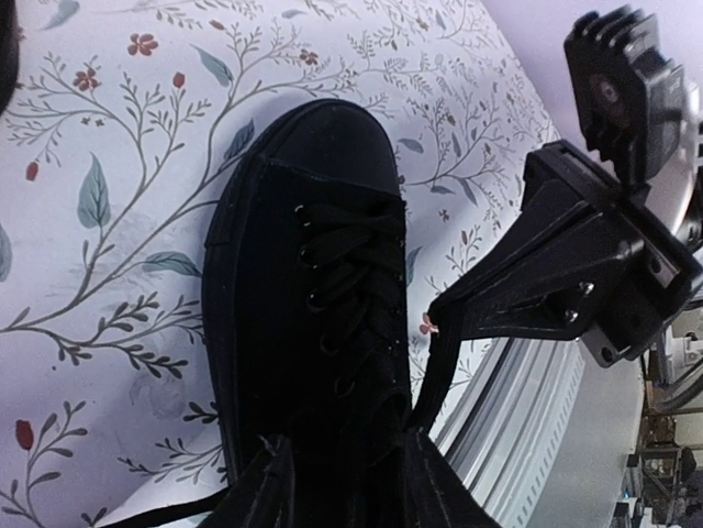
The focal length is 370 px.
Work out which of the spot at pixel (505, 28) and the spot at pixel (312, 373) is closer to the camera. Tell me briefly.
The spot at pixel (312, 373), I think.

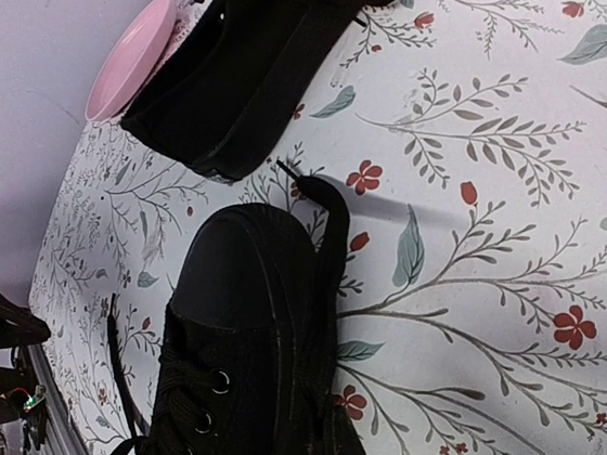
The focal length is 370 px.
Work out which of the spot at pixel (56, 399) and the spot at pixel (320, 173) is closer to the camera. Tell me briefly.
The spot at pixel (320, 173), I think.

